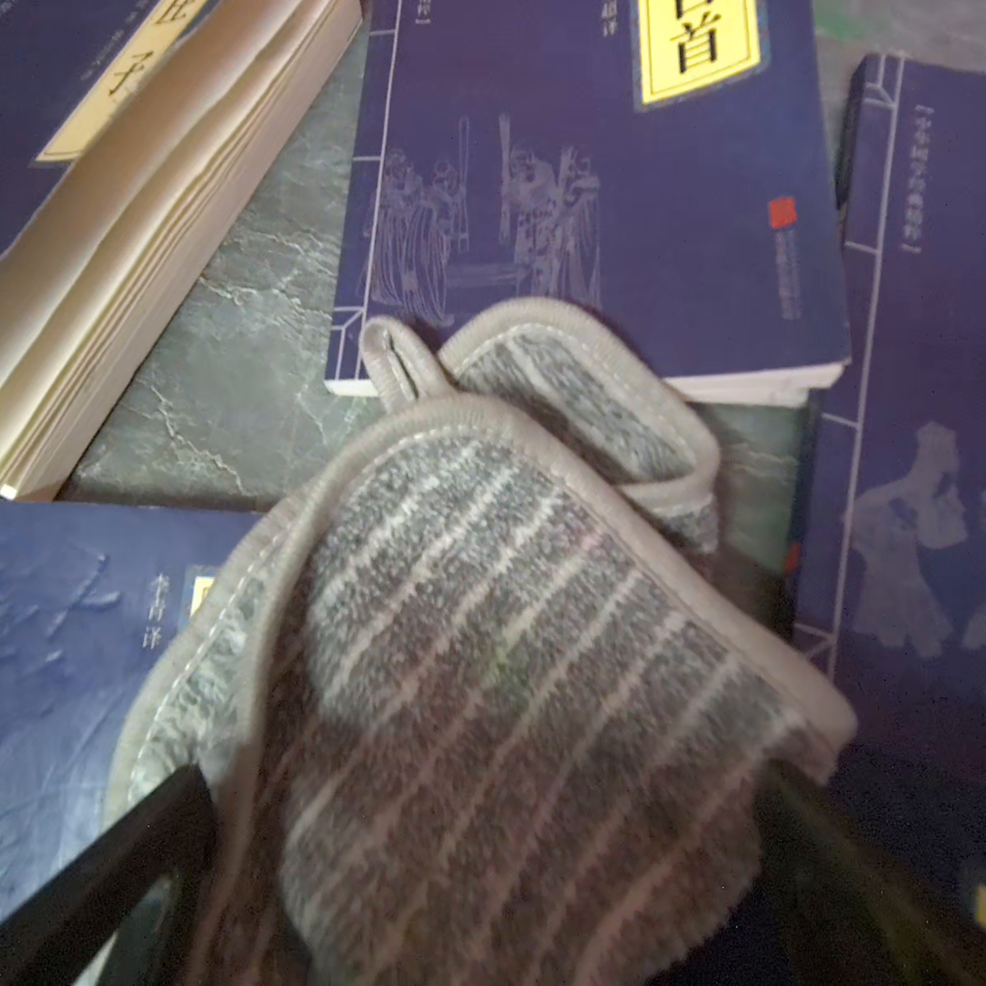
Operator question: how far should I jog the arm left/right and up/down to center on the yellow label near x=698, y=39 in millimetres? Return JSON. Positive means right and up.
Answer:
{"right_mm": 61, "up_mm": 124}
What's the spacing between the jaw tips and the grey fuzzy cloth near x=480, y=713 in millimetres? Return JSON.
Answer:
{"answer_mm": 17}
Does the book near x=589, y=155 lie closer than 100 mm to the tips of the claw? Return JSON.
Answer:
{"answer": false}
